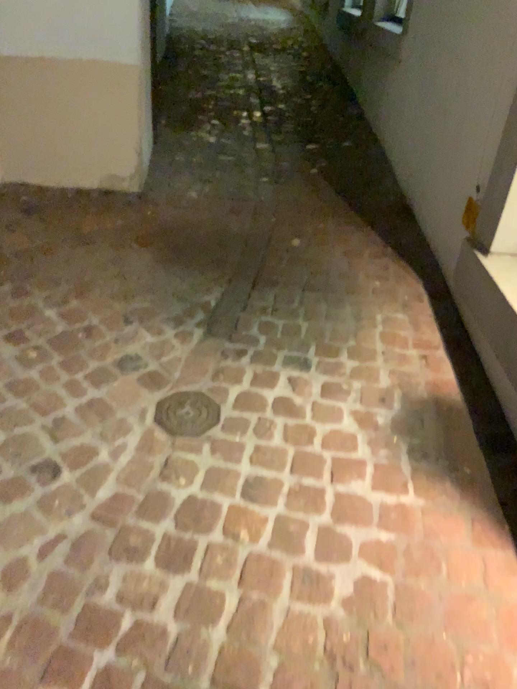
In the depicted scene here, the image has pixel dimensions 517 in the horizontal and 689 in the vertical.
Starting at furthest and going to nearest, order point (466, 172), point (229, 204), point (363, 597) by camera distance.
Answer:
point (229, 204)
point (466, 172)
point (363, 597)

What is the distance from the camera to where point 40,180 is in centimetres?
270

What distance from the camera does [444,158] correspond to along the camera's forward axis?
251cm

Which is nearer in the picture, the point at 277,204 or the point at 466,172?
the point at 466,172

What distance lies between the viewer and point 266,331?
208 cm

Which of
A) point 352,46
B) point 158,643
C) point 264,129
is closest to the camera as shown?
point 158,643

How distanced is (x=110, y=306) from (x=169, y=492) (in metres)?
0.85

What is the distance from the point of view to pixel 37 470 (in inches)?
58.1

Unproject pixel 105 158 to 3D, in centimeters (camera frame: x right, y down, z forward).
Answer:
(-72, -85, 273)

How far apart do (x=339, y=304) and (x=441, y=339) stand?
0.41 m

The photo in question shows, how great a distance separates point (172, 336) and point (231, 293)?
1.21 feet

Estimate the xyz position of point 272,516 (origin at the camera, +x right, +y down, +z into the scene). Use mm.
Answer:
(36, 445, 1423)

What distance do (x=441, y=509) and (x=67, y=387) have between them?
111 cm

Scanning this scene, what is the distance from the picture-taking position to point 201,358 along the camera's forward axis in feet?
6.33

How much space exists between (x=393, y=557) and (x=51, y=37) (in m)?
2.40

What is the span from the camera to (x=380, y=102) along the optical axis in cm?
380

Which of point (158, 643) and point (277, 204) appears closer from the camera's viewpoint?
point (158, 643)

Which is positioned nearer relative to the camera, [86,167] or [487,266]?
[487,266]

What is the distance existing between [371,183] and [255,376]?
1874 millimetres

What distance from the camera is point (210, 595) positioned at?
4.10ft

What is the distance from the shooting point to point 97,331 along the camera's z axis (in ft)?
6.43

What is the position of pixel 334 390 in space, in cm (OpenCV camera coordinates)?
(24, 17, 183)

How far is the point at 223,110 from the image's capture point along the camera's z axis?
429cm
